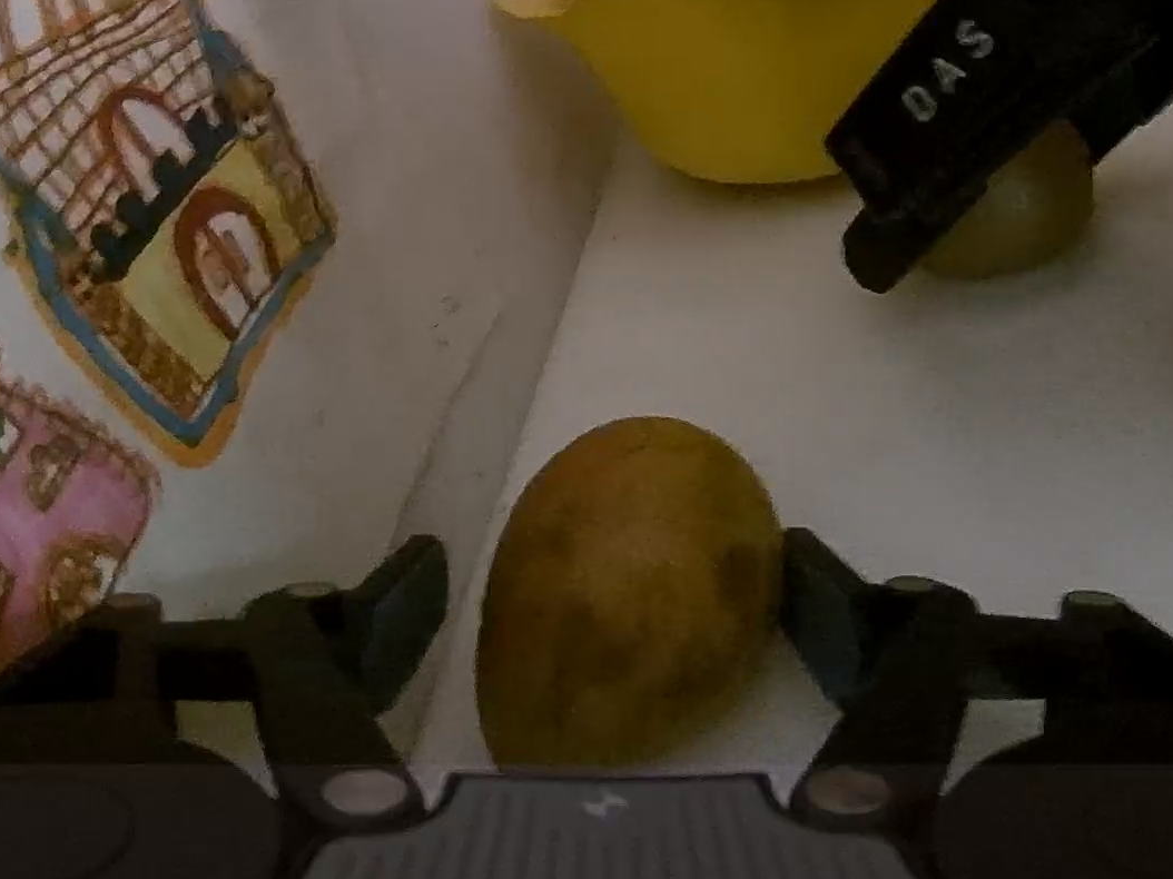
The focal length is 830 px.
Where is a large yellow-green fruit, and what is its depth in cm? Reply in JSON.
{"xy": [632, 582], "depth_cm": 12.1}
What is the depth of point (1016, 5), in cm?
10.3
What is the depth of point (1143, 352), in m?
0.163
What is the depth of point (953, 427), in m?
0.174
